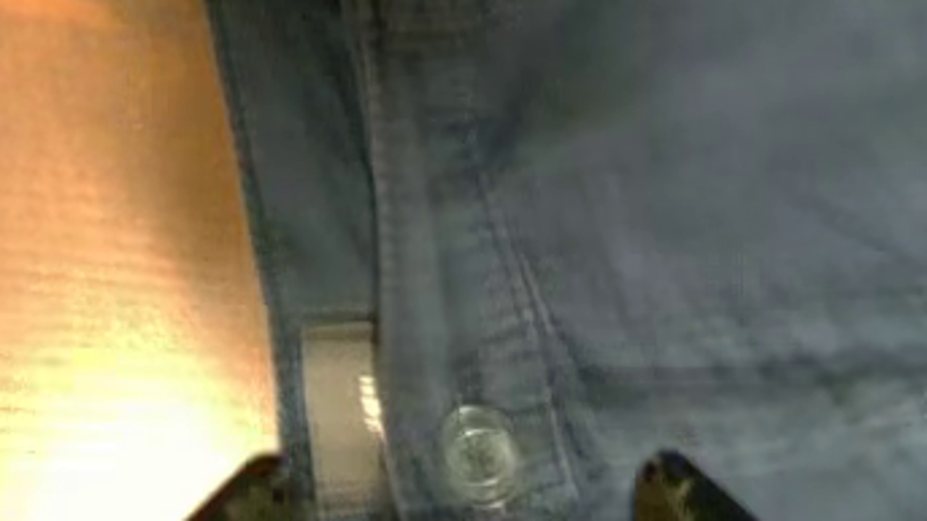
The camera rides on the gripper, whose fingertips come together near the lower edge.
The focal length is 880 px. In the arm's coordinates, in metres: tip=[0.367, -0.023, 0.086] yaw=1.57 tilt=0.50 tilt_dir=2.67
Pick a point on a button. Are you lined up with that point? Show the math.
Button: pixel (477, 449)
Where the gripper would land: (352, 339)
Gap right in the image ~ 0.028 m
Gap up in the image ~ -0.025 m
Image right, in the arm's axes = (cos(yaw), sin(yaw)) = (cos(1.57), sin(1.57)) = (0.001, 1.000)
Image up, in the arm's axes = (-sin(yaw), cos(yaw)) = (-1.000, 0.001)
Move = gap right * image right + gap up * image up = 0.028 * (0.001, 1.000) + (-0.025) * (-1.000, 0.001) = (0.025, 0.028) m
Goal = tip + move = (0.367, -0.023) + (0.025, 0.028) = (0.392, 0.005) m
Length of the move = sqrt(0.025**2 + 0.028**2) = 0.038 m
Lined up (within 0.02 m)? 0.038 >= 0.02, so no
